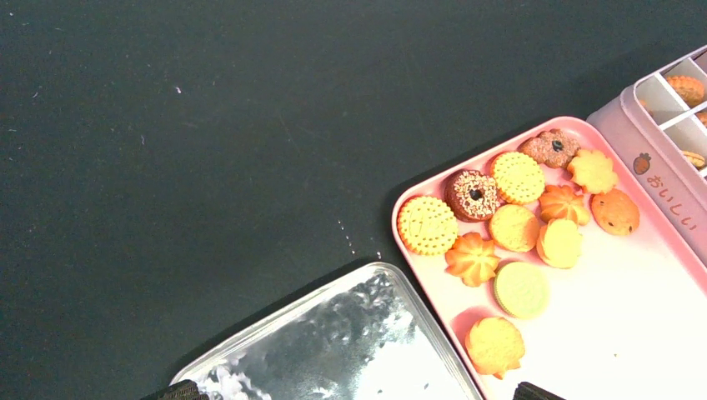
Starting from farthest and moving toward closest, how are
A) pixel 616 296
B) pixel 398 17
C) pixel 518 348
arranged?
pixel 398 17 > pixel 616 296 > pixel 518 348

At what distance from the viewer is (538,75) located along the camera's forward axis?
0.362 m

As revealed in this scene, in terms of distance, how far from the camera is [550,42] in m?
0.378

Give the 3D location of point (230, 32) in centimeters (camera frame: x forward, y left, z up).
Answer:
(34.5, 12.0, 16.2)

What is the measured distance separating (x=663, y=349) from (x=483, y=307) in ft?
0.486

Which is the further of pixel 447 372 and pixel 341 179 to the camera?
pixel 341 179

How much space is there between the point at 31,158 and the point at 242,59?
0.189m

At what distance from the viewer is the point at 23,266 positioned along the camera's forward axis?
0.262 m

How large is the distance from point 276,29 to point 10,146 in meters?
0.243

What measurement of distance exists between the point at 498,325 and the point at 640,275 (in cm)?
14.4

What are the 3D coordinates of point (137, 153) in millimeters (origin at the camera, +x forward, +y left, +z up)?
(297, 181, 41)

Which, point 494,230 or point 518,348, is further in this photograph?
point 494,230

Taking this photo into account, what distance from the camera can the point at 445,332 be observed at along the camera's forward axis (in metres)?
0.273

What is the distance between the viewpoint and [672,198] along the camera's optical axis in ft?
0.981

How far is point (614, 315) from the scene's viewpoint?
288 millimetres

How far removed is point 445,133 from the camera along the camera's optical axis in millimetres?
330

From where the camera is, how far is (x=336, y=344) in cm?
26.2

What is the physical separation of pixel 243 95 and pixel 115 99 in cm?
10.8

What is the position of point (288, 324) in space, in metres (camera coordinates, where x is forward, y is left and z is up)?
(0.263, 0.050, -0.088)

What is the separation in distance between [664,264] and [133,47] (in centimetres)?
50.7

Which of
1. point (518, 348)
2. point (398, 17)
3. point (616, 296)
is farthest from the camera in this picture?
point (398, 17)

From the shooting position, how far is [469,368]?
25.4cm

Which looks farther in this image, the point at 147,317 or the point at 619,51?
the point at 619,51
